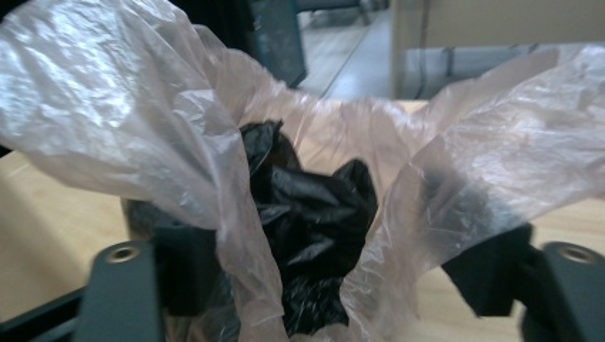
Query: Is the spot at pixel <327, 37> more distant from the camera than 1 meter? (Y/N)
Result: Y
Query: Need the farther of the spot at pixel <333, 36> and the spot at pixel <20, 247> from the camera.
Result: the spot at pixel <333, 36>
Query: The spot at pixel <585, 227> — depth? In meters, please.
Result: about 0.216 meters
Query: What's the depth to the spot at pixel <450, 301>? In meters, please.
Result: about 0.193 meters
